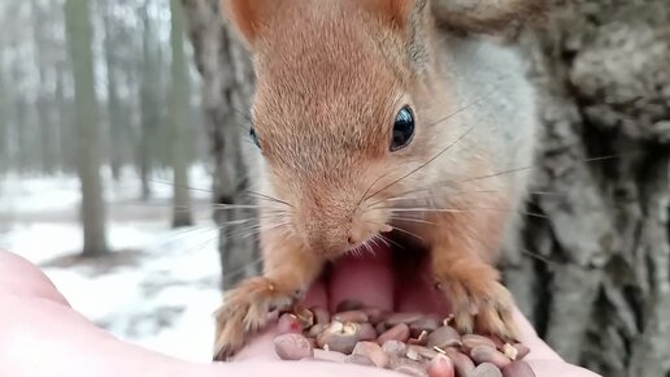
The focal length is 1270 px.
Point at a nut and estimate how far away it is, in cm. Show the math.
Position in the image: (488, 356)
Edge pixels: (470, 351), (510, 362)
Size in pixels = √((510 − 470)² + (362 − 351)²) = 41 px
Physical size ≈ 1.2 cm
Distance = focal length × physical size / size in pixels = 1270 × 1.2 / 41 = 37.2 cm
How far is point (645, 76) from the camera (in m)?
0.45
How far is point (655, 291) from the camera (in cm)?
48.7
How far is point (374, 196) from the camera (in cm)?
37.5
